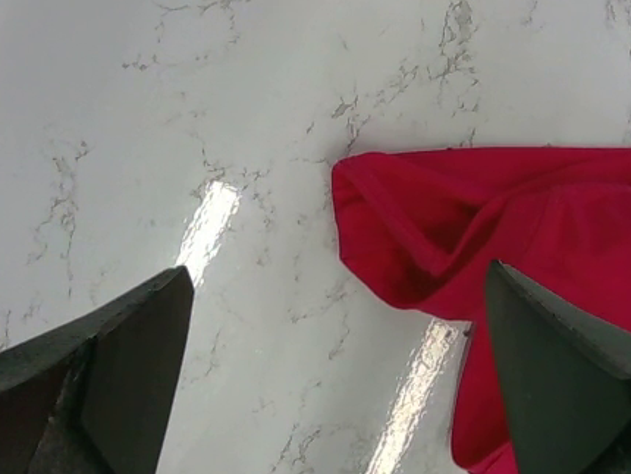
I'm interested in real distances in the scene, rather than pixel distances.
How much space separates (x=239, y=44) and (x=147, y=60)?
55mm

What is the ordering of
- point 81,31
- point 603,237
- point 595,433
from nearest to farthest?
point 595,433
point 603,237
point 81,31

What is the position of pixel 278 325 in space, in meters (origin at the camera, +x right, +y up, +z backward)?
(-0.022, -0.052, -0.346)

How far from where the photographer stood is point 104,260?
339 millimetres

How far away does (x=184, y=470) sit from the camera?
0.35 metres

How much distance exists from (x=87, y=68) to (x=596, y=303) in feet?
1.03

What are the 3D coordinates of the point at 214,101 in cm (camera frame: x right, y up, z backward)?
(-5.9, 8.0, -33.9)

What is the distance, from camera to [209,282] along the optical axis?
1.125 feet

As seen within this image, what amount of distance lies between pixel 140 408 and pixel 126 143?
25.1 cm

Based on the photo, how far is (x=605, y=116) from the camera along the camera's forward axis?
351mm

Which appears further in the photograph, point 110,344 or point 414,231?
point 414,231

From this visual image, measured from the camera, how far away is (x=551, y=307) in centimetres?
10.9

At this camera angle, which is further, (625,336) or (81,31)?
(81,31)

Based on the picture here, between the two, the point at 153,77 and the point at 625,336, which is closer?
the point at 625,336

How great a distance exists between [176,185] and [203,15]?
0.334 feet

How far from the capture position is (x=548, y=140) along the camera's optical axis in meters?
0.35

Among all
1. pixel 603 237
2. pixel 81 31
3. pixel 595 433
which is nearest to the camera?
pixel 595 433

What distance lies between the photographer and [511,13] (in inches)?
13.59

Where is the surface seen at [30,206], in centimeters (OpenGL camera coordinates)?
(-16.4, 1.8, -33.6)

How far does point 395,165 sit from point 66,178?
0.19m

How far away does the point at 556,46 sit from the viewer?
0.35 metres

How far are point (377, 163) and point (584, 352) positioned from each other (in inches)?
9.56

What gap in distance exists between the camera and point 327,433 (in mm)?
350
